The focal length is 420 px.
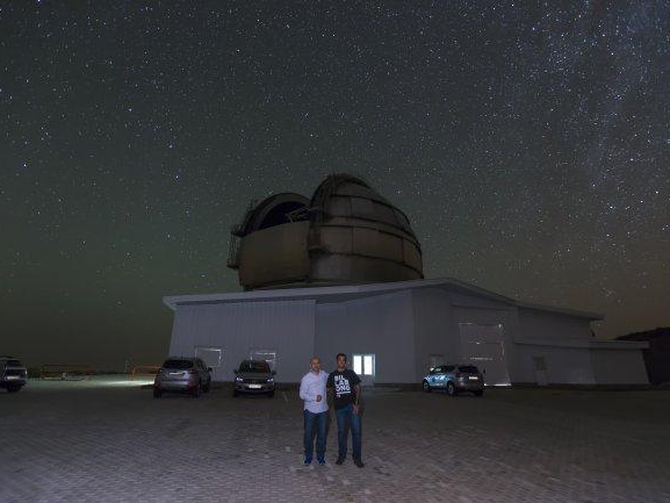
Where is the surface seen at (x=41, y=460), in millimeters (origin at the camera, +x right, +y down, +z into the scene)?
(-5119, 3643, 7307)

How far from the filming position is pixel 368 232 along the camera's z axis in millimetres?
34255

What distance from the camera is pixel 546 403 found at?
1806cm

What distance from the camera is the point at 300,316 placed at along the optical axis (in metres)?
29.0

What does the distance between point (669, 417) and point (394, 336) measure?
1533 cm

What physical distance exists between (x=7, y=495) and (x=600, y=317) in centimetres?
3755

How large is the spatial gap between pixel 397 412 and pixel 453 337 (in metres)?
15.8

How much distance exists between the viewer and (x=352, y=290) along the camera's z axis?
27.3 m

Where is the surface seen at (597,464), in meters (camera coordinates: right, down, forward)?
(4.71, 3.82, 7.55)

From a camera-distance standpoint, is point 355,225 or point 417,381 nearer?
point 417,381

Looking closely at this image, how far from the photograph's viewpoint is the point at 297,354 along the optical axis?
2837 cm

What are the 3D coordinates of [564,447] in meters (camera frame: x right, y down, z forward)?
(4.84, 4.13, 8.85)

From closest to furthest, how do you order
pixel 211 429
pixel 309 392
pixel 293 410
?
1. pixel 309 392
2. pixel 211 429
3. pixel 293 410

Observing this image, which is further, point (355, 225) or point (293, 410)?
point (355, 225)

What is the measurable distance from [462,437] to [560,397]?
14.4 meters

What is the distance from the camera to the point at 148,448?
830cm

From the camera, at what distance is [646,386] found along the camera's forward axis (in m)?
30.5

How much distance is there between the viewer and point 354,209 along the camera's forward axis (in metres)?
34.8

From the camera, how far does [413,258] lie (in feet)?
124

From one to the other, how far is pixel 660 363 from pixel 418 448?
52747 millimetres

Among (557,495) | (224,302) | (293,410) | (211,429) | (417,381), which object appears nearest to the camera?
(557,495)

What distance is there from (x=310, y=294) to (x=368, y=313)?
4337 millimetres

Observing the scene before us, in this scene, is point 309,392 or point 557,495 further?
point 309,392
